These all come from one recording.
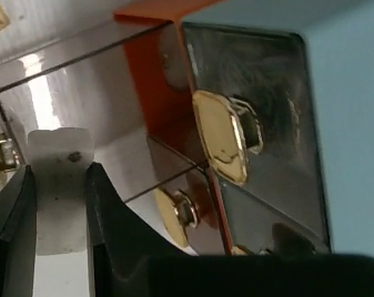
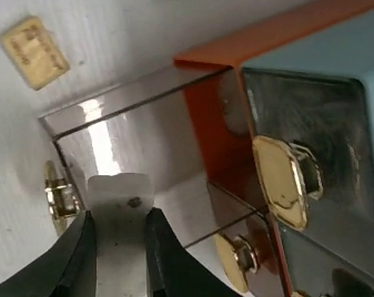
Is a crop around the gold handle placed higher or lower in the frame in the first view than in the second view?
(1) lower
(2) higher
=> 2
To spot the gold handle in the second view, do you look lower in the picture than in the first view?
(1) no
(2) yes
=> 2
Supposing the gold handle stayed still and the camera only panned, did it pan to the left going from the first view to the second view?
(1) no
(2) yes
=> 2
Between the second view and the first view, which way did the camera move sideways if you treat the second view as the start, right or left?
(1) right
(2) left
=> 1
